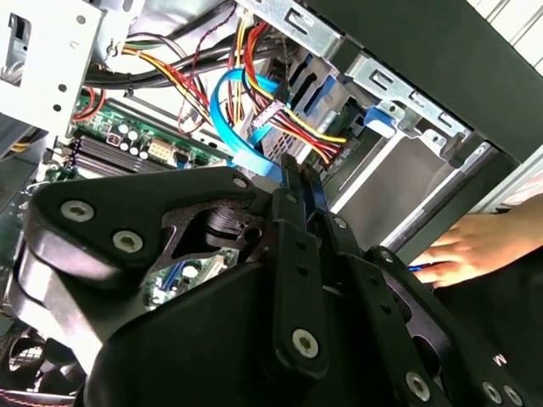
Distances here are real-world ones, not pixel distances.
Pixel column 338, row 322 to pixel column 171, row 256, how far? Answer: That's roughly 5.1 cm.
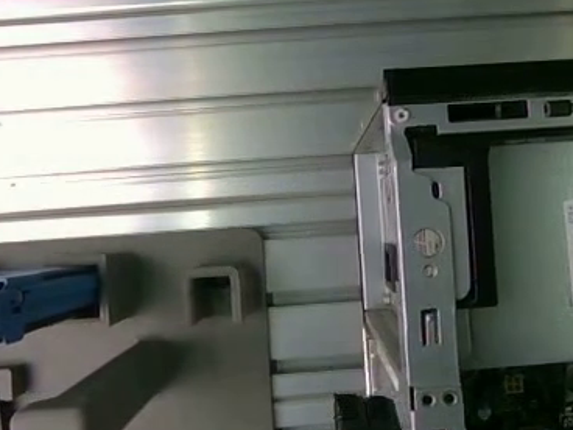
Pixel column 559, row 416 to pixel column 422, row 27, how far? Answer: That's roughly 24.0 cm.
